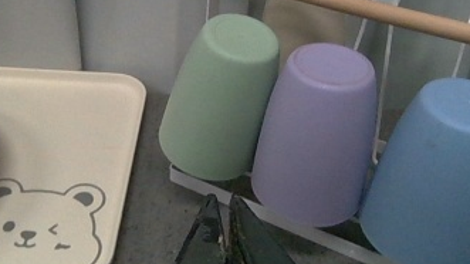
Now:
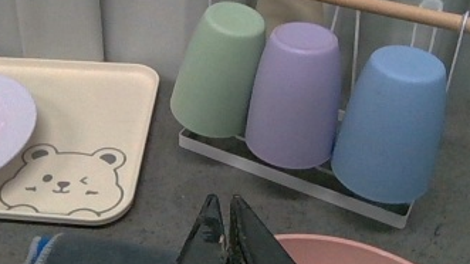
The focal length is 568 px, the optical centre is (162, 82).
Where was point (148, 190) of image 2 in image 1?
[132, 242]
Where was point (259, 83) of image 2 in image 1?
[271, 120]
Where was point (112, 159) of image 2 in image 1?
[89, 200]
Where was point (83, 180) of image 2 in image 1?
[52, 230]
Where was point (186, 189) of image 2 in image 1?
[178, 240]
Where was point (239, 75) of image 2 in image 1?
[245, 110]
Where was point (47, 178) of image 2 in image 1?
[9, 226]
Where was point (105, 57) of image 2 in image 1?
[82, 64]
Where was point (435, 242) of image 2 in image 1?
out of view
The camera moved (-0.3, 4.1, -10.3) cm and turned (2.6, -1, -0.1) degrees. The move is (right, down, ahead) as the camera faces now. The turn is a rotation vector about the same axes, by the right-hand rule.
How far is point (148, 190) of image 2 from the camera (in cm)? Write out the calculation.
Same point in image 1: (132, 242)
Lens distortion: small
Without the rotation = (132, 242) rotated by (-2.6, 1, 0.1) degrees = (141, 270)
Parallax in y = 270 - 190 = 80 px
Pixels from centre = 270 - 82 = 188 px
Depth = (focal length * move down - pixels from centre * move ahead) / parallax = (568 * 4.1 - 188 * (-10.3)) / 80 = (2328.8 - (-1936.4)) / 80 = 4265.2 / 80 = 53.3 cm
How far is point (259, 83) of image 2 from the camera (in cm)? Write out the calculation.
Same point in image 1: (271, 120)
Lens distortion: small
Without the rotation = (271, 120) rotated by (-2.6, 1, 0.1) degrees = (282, 146)
Parallax in y = 146 - 83 = 63 px
Pixels from centre = 146 - 82 = 64 px
Depth = (focal length * move down - pixels from centre * move ahead) / parallax = (568 * 4.1 - 64 * (-10.3)) / 63 = (2328.8 - (-659.2)) / 63 = 2988 / 63 = 47.4 cm
